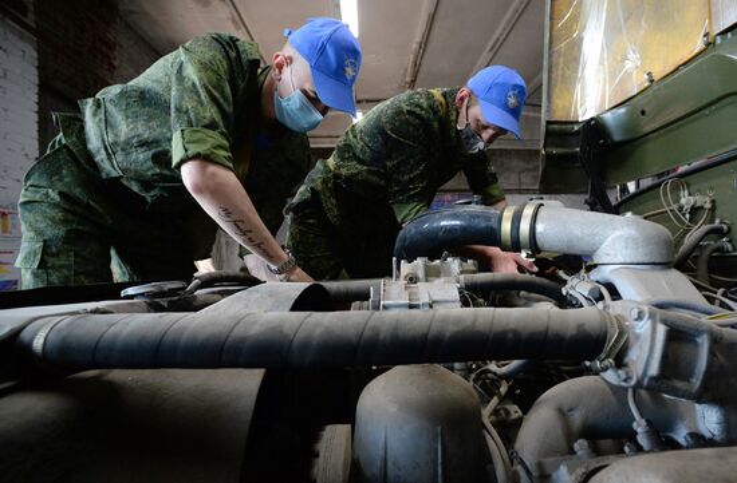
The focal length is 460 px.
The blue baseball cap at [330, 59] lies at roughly 117.4cm from the camera.
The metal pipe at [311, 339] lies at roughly 49.6cm from the camera.
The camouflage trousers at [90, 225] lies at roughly 120.4cm from the camera.
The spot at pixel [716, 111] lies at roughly 107.9cm from the camera.
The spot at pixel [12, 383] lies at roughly 49.8cm from the camera.
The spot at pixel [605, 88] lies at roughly 139.8cm from the camera.
